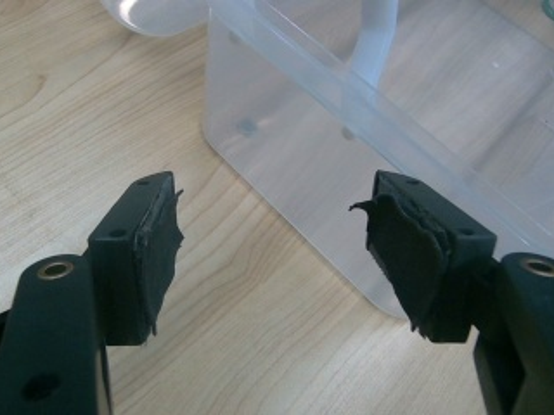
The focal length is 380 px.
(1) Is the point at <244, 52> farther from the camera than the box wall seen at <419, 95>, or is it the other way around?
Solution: the box wall seen at <419, 95>
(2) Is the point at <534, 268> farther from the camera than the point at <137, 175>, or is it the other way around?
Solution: the point at <137, 175>
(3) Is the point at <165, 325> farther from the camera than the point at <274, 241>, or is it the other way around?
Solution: the point at <274, 241>
